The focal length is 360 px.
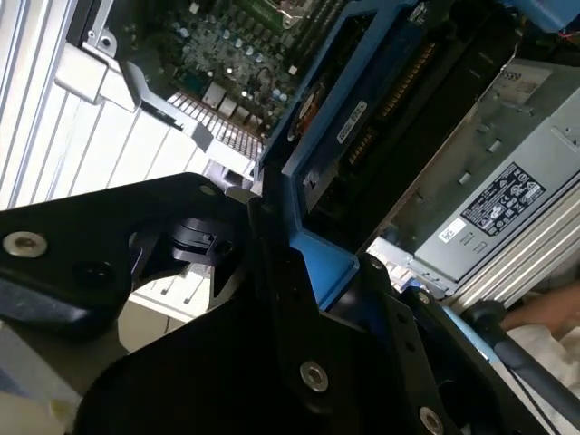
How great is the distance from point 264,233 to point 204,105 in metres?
0.321

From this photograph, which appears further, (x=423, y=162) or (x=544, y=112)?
(x=544, y=112)

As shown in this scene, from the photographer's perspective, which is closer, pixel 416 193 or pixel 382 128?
pixel 382 128

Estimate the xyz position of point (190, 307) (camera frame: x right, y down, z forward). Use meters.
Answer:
(-0.165, 0.152, 0.598)

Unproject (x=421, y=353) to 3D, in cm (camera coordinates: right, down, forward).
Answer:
(3.1, 3.3, 8.5)

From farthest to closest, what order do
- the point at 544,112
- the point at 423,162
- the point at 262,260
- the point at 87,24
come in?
the point at 544,112, the point at 87,24, the point at 423,162, the point at 262,260

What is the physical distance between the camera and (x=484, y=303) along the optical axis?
627mm

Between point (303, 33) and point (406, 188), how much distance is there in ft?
1.070

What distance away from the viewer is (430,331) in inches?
4.17

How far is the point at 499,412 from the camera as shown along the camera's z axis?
0.268 ft

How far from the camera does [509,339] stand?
59.4 centimetres

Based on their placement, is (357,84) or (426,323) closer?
(426,323)

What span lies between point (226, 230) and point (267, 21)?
34.6 centimetres

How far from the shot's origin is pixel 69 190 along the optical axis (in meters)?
0.486

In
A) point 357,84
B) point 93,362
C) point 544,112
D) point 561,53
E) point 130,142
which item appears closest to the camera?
point 93,362

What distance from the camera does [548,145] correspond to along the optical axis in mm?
306

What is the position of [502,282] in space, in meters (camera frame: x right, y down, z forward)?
(0.364, 0.111, 0.606)

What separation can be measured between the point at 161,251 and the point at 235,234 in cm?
2.1

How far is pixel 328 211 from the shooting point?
0.410 feet

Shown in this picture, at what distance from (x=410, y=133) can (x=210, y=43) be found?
0.339m

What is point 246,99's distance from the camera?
1.344 feet

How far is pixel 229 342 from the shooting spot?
7.2 cm

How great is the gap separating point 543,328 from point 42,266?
1.019m
